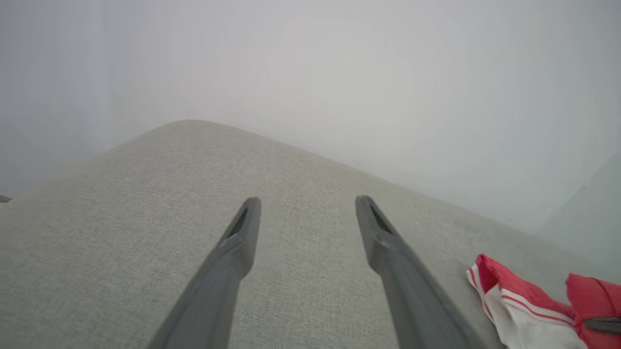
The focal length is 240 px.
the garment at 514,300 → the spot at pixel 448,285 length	59 mm
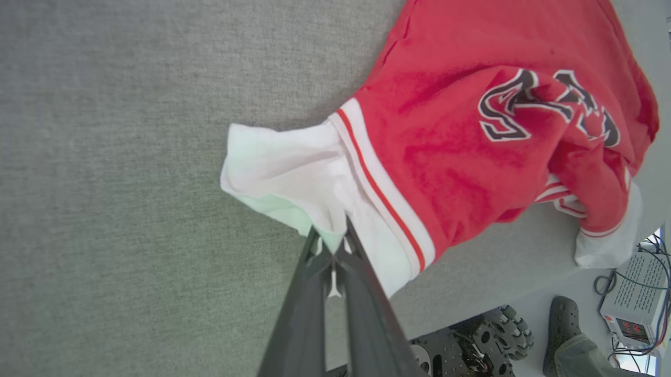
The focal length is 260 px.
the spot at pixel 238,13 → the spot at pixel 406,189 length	122 mm
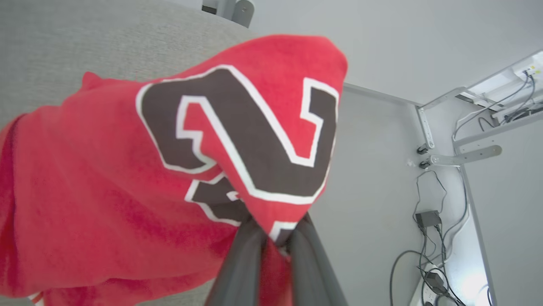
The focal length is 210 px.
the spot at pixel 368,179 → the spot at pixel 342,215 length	160 mm
